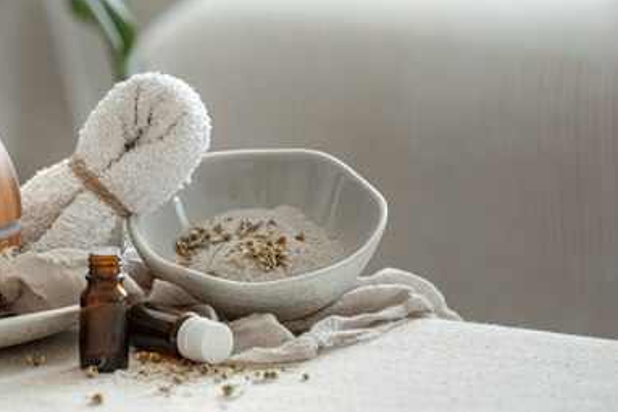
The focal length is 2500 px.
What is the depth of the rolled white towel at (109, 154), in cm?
139.7
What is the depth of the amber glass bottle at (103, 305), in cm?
131.6
